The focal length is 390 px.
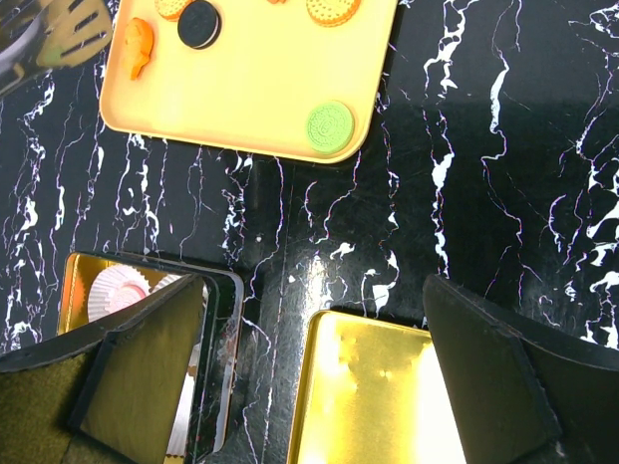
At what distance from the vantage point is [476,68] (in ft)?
0.98

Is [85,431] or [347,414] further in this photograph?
[347,414]

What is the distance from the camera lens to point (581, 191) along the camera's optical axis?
0.880ft

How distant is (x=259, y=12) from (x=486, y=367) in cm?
38.2

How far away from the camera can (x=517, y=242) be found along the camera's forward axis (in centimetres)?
28.2

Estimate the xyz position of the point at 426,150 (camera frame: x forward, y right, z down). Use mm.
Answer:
(310, 93, -65)

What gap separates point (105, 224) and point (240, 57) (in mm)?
236

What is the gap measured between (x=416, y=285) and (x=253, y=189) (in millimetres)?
170

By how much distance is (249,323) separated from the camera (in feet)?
1.19

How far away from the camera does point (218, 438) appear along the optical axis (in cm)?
35.3

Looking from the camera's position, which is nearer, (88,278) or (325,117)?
(325,117)

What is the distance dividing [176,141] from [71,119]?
16.5 cm

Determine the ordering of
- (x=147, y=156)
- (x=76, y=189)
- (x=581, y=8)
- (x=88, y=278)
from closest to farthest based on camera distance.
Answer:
1. (x=581, y=8)
2. (x=88, y=278)
3. (x=147, y=156)
4. (x=76, y=189)

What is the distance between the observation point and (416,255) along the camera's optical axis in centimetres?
30.9

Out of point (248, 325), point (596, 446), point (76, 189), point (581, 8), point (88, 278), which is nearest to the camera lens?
point (596, 446)

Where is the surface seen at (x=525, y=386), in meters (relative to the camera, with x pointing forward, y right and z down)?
(0.078, 0.044, 0.031)

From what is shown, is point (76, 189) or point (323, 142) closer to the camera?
point (323, 142)

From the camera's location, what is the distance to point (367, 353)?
0.32 metres

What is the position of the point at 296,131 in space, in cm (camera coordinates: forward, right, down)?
(35.2, -1.2, -9.0)

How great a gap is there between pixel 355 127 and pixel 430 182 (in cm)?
7.7

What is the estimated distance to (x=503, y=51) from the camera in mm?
292

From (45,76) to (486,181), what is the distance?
0.53 meters

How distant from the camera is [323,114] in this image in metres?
0.33
